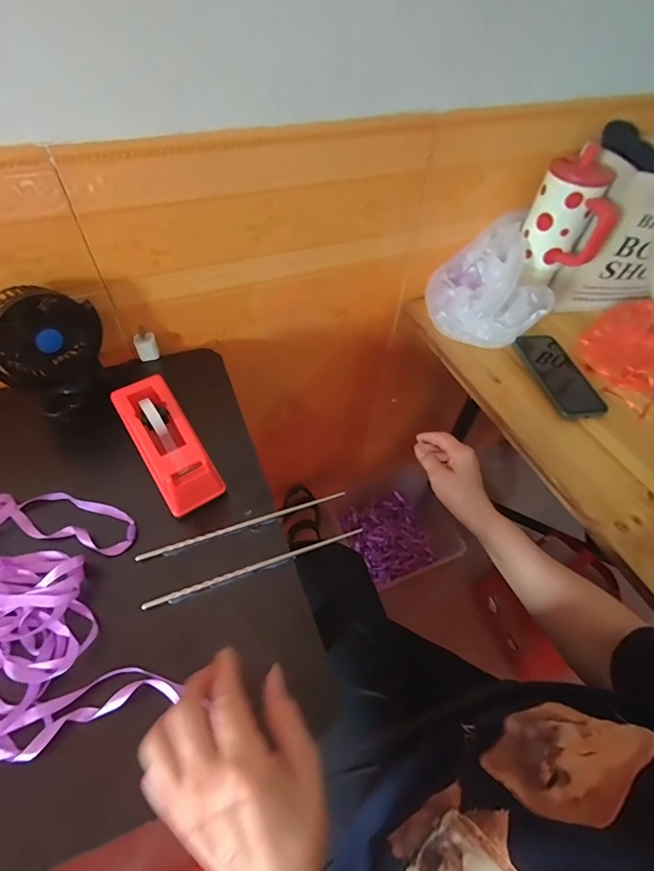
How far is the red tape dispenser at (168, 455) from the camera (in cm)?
44.8
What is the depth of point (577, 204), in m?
0.57
